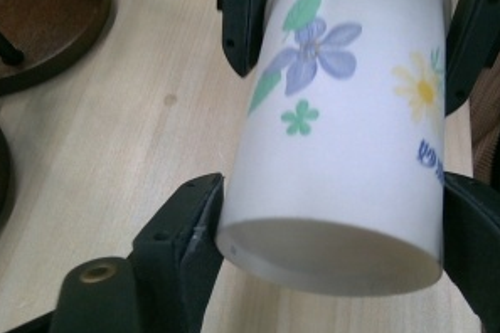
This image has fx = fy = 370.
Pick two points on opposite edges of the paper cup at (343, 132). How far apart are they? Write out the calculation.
Physical span ~ 4.6 cm
Endpoints: (244, 130), (441, 135)
Span in pixels = sqrt((441 - 244)**2 + (135 - 130)**2) = 197 px
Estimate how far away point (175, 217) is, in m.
0.070
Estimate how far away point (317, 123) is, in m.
0.076
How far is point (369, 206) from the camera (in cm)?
7.1
